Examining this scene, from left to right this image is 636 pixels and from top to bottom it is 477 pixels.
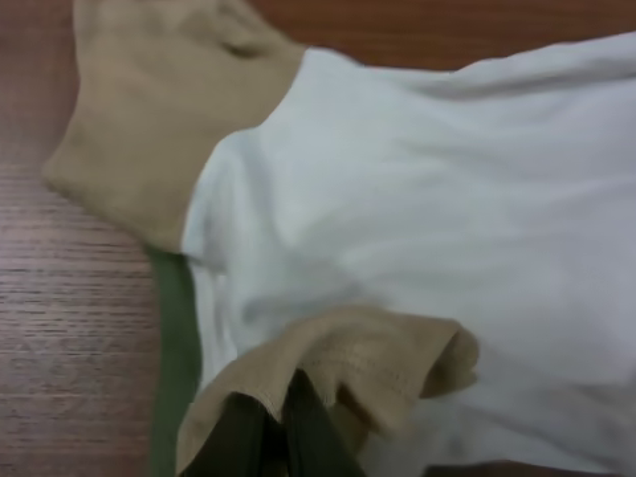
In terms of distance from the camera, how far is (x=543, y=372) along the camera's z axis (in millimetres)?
168

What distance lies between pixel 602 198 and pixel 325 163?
0.395 feet

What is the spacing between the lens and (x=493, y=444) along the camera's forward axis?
0.156 meters

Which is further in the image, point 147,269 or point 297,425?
point 147,269

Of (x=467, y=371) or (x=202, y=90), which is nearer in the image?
(x=467, y=371)

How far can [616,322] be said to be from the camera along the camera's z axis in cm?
17.7

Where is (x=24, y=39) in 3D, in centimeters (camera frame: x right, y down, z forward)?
(-12.8, -8.7, 17.6)

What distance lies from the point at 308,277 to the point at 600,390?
0.385 ft

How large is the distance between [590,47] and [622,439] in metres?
0.168

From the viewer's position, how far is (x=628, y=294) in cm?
18.1

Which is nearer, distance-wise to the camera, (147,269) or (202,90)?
(147,269)

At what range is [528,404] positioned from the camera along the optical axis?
163mm

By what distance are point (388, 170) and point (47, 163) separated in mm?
138

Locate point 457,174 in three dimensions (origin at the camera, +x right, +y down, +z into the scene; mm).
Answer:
(58, -27, 185)

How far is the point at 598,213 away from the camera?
0.629 feet

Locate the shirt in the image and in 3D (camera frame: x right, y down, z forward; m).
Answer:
(453,227), at (0.054, -0.005, 0.179)

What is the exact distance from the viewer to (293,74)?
18.8cm

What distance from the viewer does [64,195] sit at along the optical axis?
16.0 centimetres
